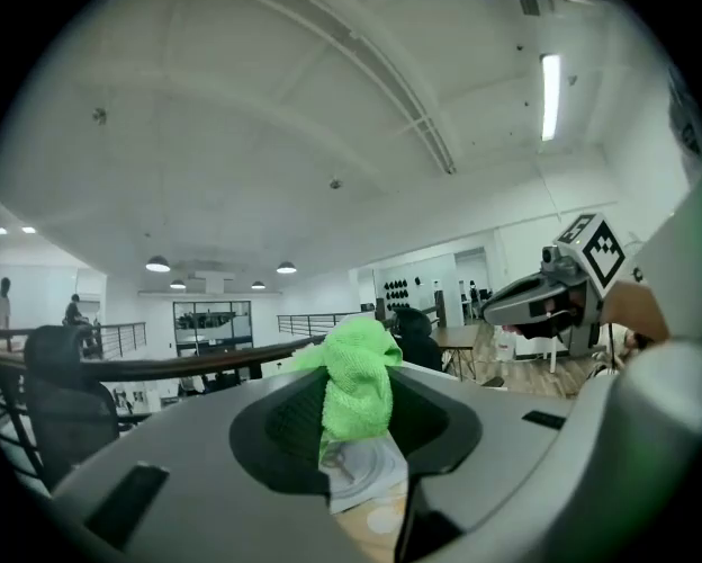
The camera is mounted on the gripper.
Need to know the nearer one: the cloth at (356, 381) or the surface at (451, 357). The cloth at (356, 381).
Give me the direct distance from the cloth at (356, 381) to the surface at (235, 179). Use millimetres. 3687 millimetres.
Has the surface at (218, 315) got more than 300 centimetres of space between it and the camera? Yes.
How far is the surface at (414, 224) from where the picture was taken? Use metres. 3.181 metres.
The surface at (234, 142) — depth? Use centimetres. 178.6 centimetres.
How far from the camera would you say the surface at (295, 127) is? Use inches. 71.5 inches.
